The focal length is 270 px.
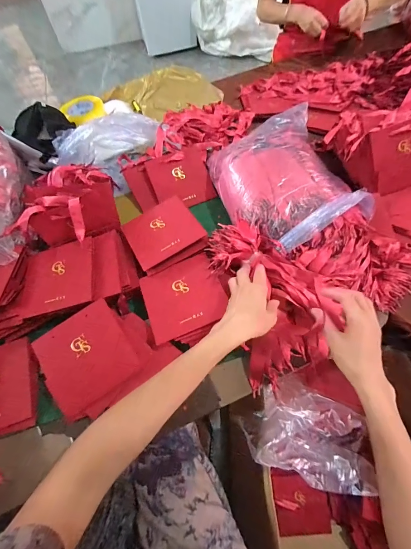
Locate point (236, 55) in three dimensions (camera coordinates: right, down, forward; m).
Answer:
(0.202, -1.437, 1.766)

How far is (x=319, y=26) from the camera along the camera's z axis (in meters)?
0.894

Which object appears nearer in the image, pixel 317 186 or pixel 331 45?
pixel 317 186

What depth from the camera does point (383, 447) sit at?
13.66 inches

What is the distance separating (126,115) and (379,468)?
771 millimetres

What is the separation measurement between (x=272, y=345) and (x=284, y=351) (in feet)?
0.081

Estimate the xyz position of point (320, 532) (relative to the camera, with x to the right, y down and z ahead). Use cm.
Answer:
(29.9, 66.8, 73.5)

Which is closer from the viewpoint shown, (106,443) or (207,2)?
(106,443)

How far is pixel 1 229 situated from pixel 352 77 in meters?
1.007

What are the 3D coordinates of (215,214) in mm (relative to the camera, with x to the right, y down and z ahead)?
(22, -141, 638)

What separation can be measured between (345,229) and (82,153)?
2.033ft

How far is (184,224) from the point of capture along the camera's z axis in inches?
21.60

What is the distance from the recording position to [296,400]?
736mm

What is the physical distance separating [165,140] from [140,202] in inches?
6.31

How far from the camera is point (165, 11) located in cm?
171.0

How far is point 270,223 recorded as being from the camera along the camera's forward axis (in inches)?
20.40

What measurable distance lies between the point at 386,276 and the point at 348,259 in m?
0.080

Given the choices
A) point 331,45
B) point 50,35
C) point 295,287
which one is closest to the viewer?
point 295,287

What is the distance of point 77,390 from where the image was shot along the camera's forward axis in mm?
452

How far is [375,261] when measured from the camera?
1.692 feet

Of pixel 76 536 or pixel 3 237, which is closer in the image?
pixel 76 536

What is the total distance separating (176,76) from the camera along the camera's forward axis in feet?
2.881

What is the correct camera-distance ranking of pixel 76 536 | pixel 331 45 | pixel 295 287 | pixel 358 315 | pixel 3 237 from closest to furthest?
pixel 76 536 < pixel 358 315 < pixel 295 287 < pixel 3 237 < pixel 331 45
